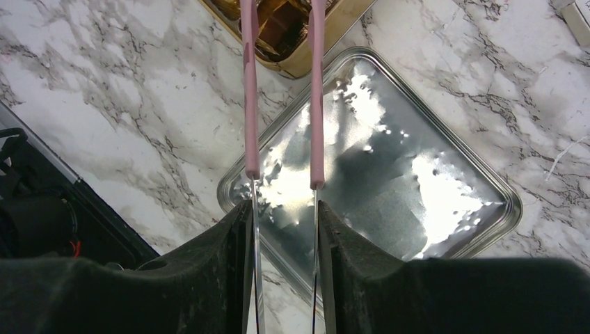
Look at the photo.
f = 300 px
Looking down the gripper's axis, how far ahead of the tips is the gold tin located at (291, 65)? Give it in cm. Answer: 11.2
